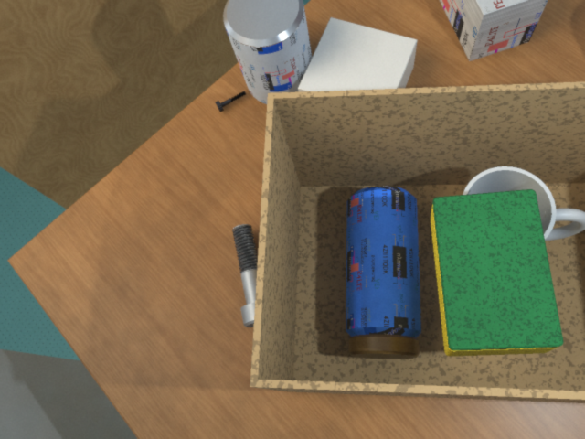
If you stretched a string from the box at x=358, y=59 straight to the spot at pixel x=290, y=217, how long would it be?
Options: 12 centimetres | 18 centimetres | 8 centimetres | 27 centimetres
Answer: 18 centimetres
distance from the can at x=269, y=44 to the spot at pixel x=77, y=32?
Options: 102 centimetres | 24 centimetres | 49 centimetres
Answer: 49 centimetres
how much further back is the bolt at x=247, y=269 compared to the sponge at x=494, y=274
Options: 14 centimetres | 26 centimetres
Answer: 14 centimetres
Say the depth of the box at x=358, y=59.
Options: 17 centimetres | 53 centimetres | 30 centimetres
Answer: 53 centimetres
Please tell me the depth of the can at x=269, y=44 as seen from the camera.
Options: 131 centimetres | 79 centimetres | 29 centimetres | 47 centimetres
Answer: 47 centimetres
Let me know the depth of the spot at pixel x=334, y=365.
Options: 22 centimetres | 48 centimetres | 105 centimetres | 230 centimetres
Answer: 48 centimetres
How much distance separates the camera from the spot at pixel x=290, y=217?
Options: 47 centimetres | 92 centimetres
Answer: 47 centimetres
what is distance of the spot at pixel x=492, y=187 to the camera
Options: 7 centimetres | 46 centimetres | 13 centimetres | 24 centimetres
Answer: 46 centimetres
